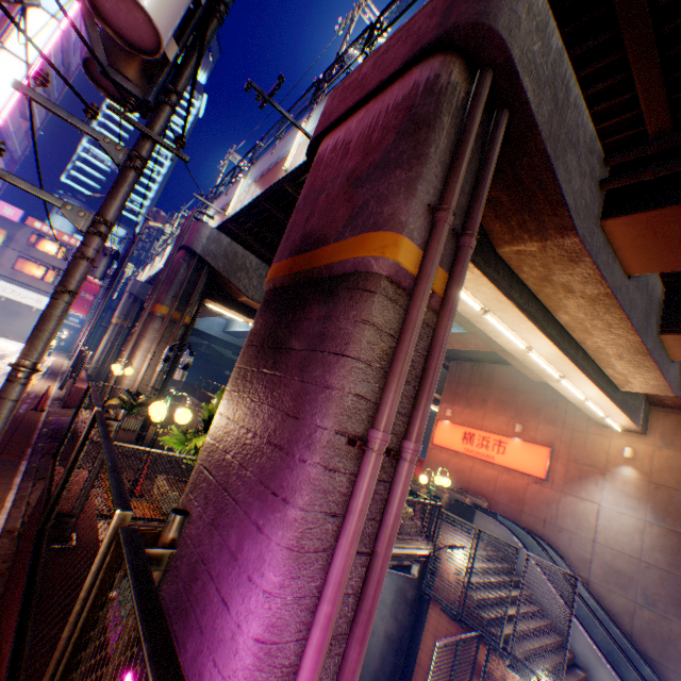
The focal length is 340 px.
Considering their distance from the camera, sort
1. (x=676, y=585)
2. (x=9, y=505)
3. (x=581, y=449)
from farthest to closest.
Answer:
(x=581, y=449) → (x=676, y=585) → (x=9, y=505)

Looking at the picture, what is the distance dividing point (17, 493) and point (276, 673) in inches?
224

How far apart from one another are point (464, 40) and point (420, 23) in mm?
1223

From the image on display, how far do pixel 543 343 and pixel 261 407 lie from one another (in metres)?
7.65

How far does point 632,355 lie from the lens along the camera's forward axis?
9250 mm

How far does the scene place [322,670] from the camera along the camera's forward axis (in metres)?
3.50

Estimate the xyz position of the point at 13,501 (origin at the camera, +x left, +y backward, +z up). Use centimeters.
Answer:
(535, -556, -263)

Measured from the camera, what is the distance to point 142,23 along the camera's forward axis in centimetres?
364

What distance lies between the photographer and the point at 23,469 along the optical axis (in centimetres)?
681

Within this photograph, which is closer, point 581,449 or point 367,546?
point 367,546

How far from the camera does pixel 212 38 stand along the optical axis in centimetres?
470

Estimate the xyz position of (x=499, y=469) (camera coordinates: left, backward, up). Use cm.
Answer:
(-858, -1836, -697)

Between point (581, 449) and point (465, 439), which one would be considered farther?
point (465, 439)

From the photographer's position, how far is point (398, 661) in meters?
10.2

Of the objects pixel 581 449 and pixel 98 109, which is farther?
pixel 581 449

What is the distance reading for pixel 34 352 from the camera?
3.64m

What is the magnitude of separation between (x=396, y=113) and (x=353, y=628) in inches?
244

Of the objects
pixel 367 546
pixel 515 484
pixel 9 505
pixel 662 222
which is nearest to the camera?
pixel 367 546

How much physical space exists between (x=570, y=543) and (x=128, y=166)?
2009 cm

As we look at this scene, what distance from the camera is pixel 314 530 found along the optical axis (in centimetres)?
339

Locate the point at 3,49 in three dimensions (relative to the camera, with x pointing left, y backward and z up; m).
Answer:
(18.65, -18.86, 16.12)

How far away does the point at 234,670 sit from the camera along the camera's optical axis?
3086mm

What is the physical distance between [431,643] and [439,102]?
43.4 ft
